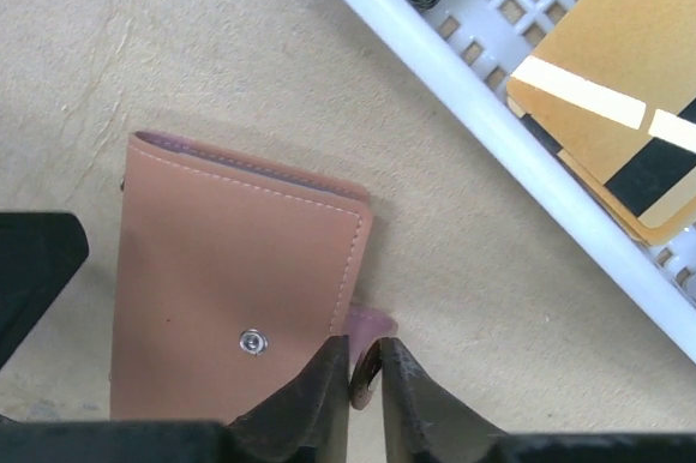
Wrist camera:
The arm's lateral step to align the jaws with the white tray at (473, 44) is 3 cm to the right.
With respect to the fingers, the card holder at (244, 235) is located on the left.
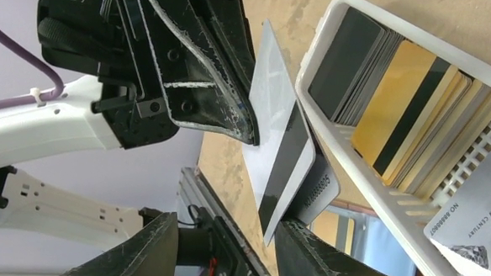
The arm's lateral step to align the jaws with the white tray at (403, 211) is 12 cm to the right.
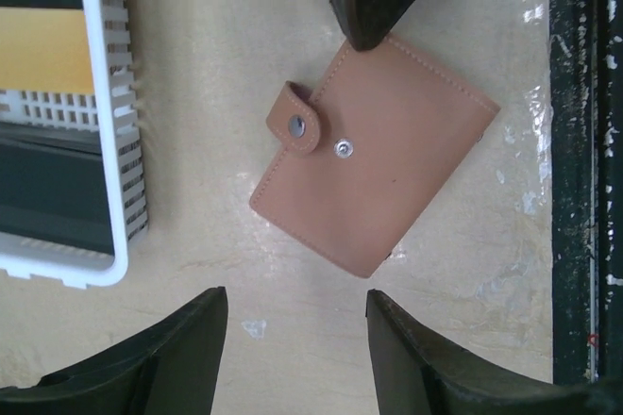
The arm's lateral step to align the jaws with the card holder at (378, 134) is 4 cm to the right.
